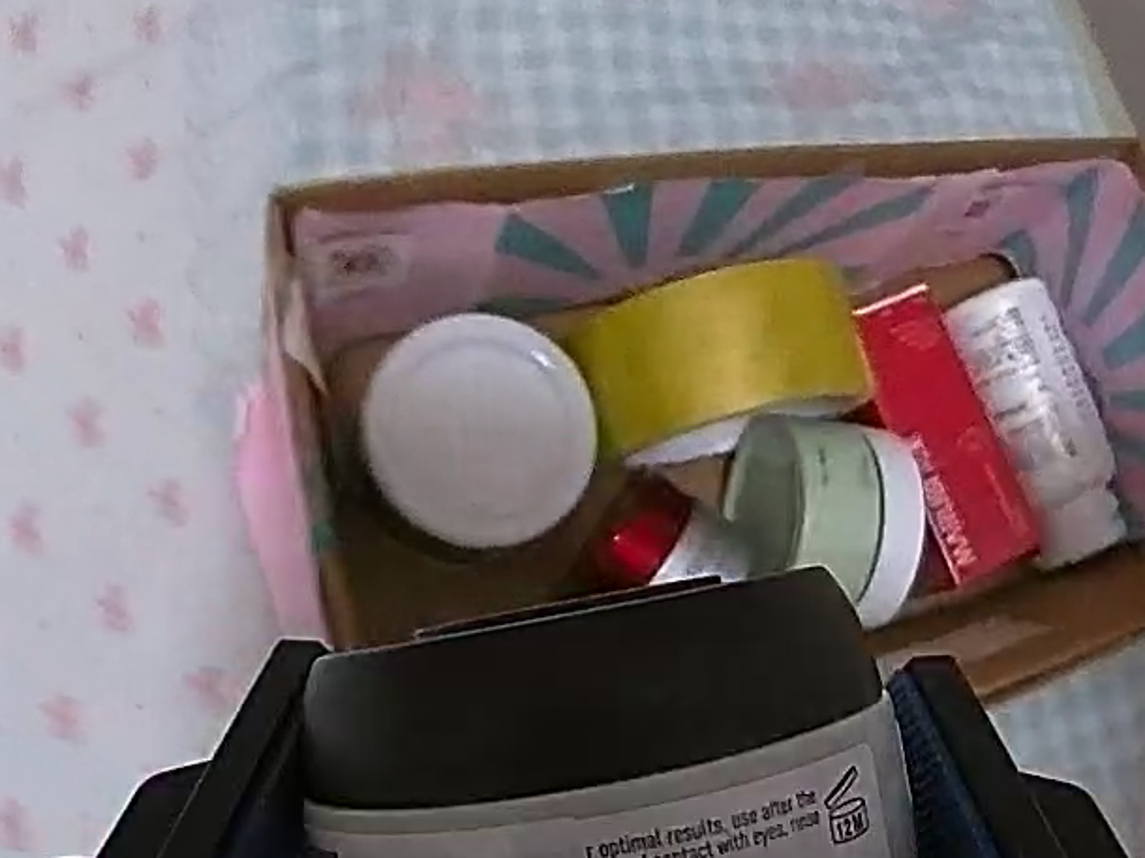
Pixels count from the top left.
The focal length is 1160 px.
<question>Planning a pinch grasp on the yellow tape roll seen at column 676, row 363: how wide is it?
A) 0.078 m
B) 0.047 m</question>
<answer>B) 0.047 m</answer>
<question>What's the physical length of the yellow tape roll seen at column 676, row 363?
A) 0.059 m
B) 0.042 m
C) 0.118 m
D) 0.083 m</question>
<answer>D) 0.083 m</answer>
